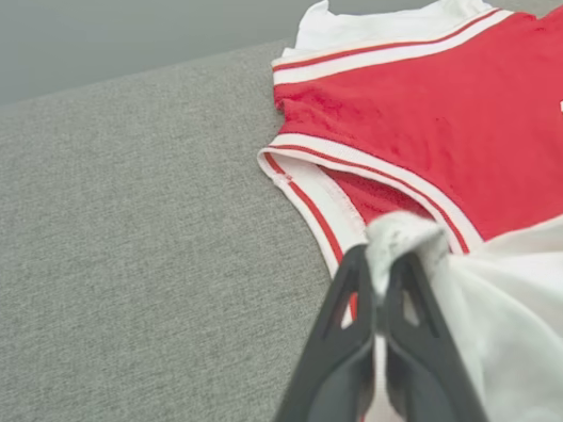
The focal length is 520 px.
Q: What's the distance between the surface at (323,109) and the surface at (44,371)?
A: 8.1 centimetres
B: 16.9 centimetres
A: B
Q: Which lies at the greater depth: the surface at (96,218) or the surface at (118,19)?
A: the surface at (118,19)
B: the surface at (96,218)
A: A
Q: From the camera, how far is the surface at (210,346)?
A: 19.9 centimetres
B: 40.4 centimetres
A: A
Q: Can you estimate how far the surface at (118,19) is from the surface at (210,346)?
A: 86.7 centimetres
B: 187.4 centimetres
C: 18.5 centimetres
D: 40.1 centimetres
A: D
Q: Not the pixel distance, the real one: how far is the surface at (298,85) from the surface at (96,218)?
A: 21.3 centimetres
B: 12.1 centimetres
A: B
